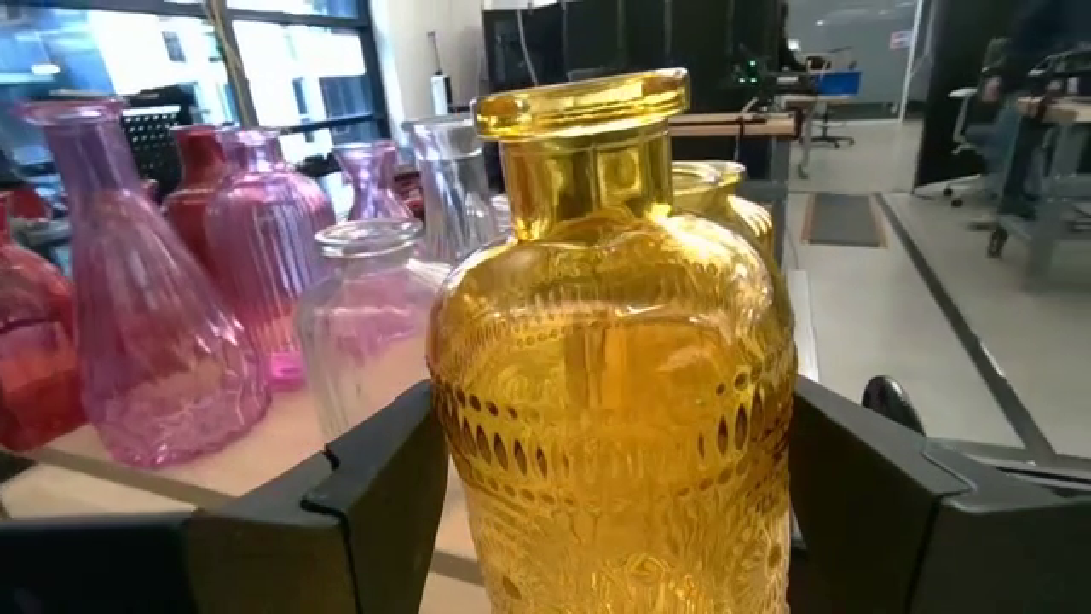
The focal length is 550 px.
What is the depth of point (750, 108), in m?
2.94
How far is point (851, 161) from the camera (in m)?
5.30
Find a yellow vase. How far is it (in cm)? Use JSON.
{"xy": [611, 350], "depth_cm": 7.2}
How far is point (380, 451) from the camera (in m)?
0.07
